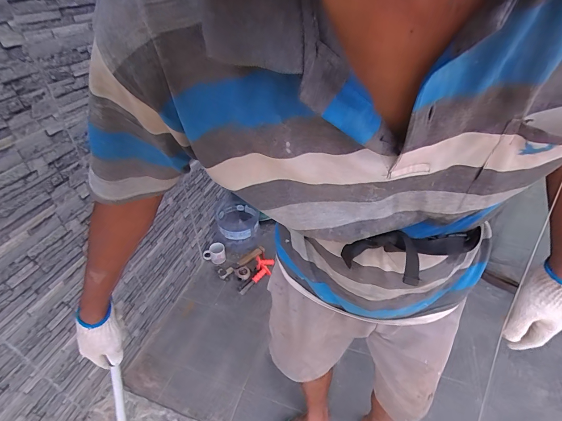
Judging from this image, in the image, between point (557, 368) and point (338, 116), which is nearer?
point (338, 116)

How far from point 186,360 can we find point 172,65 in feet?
4.31

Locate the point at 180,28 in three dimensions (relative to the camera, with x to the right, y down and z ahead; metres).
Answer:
(-0.063, -0.115, 0.191)

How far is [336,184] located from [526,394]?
142.8 cm

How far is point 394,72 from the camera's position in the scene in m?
0.20

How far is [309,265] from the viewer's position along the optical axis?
50.4 centimetres

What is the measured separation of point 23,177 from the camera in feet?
2.33

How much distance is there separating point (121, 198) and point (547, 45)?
0.41 meters

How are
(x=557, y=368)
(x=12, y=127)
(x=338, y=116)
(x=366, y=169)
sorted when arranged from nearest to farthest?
1. (x=338, y=116)
2. (x=366, y=169)
3. (x=12, y=127)
4. (x=557, y=368)

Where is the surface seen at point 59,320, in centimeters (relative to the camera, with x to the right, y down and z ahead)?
(-63.1, 31.5, 86.2)

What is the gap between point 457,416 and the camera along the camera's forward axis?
1.11 metres

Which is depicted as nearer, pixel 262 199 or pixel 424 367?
pixel 262 199

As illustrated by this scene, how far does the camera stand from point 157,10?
182 mm

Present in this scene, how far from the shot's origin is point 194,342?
1.33 m

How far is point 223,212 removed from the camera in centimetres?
173.9

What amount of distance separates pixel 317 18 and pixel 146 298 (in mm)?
1296

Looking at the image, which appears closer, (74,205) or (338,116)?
(338,116)

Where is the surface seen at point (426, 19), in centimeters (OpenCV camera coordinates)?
(8.2, -10.8, 17.1)

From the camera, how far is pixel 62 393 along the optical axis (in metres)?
0.91

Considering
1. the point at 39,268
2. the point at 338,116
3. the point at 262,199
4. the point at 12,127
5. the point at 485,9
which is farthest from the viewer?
the point at 39,268

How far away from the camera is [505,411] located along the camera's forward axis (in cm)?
111.1

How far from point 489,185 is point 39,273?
978mm

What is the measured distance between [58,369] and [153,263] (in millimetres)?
454
